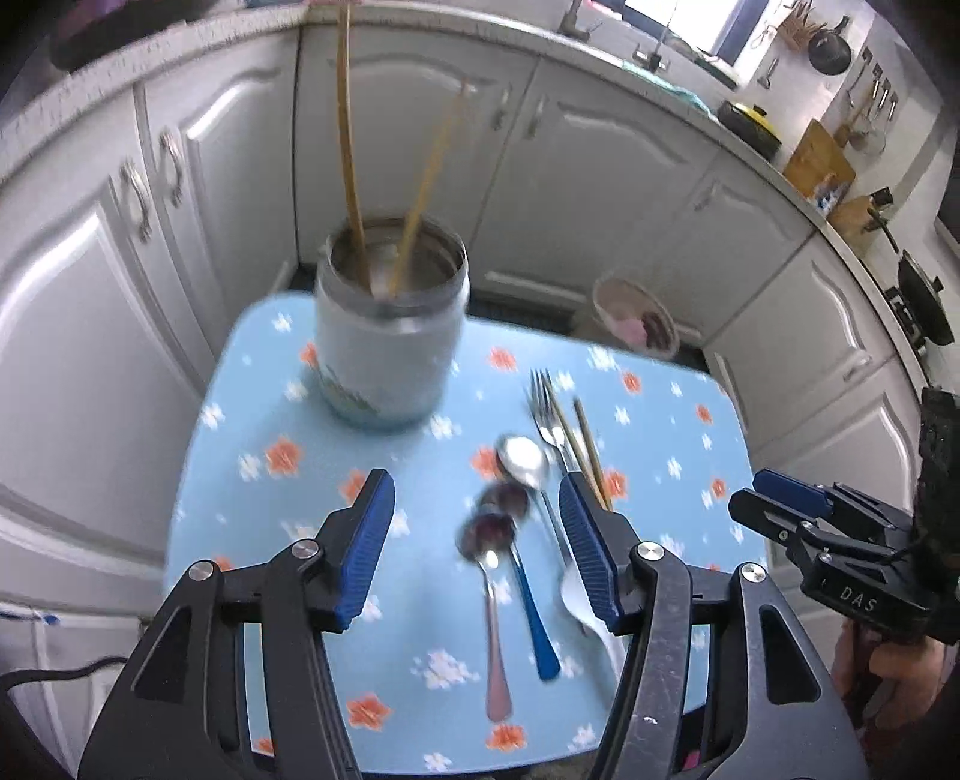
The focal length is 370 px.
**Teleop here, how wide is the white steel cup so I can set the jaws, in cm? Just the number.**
8.6

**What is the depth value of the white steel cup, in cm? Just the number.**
19.9

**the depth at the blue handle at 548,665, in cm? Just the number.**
21.2

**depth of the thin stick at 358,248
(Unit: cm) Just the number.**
20.4

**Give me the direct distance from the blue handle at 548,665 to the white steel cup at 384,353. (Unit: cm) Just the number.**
24.3

